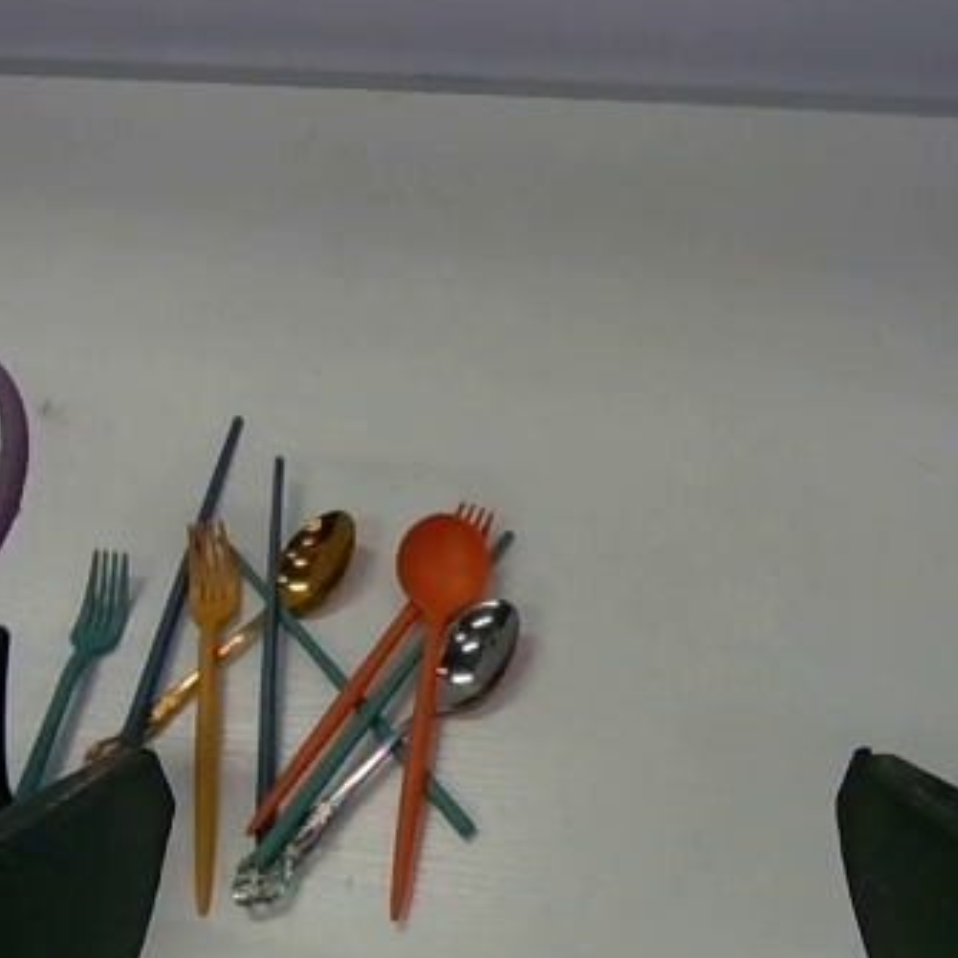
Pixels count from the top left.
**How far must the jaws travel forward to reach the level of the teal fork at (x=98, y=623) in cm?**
about 25.6 cm

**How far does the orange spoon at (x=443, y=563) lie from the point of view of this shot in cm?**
about 50.0 cm

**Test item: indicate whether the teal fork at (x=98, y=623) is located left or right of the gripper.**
left

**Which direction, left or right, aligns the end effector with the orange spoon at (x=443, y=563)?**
left

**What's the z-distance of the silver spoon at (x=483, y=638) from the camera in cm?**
about 47.4 cm

